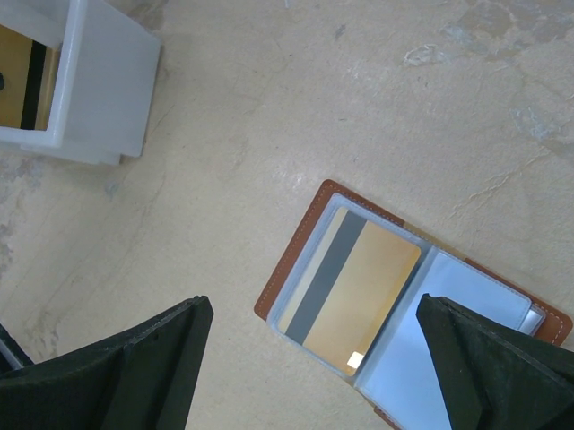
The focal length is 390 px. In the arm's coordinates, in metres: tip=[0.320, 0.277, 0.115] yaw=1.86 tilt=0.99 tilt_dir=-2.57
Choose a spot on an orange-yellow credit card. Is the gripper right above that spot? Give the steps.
Orange-yellow credit card: at (358, 270)
Going straight down, the gripper lands at: (375, 281)
Gap right in the picture ≈ -0.010 m
Gap up in the picture ≈ 0.006 m
Picture right, in the arm's axes = (cos(yaw), sin(yaw)) = (cos(1.86), sin(1.86)) = (-0.285, 0.958)
Picture up, in the arm's axes = (-sin(yaw), cos(yaw)) = (-0.958, -0.285)
Move = gap right * picture right + gap up * picture up = -0.010 * (-0.285, 0.958) + 0.006 * (-0.958, -0.285) = (-0.003, -0.011) m
New position = tip + move = (0.320, 0.277) + (-0.003, -0.011) = (0.317, 0.266) m
Length of the move = sqrt((-0.003)^2 + (-0.011)^2) = 0.011 m
Lined up (within 0.02 m)? 0.011 < 0.02, so yes
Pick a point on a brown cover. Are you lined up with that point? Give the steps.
Brown cover: at (556, 327)
Going straight down, the gripper lands at: (375, 281)
Gap right in the picture ≈ 0.092 m
Gap up in the picture ≈ -0.023 m
Picture right, in the arm's axes = (cos(yaw), sin(yaw)) = (cos(1.86), sin(1.86)) = (-0.285, 0.958)
Picture up, in the arm's axes = (-sin(yaw), cos(yaw)) = (-0.958, -0.285)
Move = gap right * picture right + gap up * picture up = 0.092 * (-0.285, 0.958) + (-0.023) * (-0.958, -0.285) = (-0.004, 0.095) m
New position = tip + move = (0.320, 0.277) + (-0.004, 0.095) = (0.316, 0.372) m
Length of the move = sqrt((-0.004)^2 + 0.095^2) = 0.095 m
Lined up (within 0.02 m)? 0.095 >= 0.02, so no
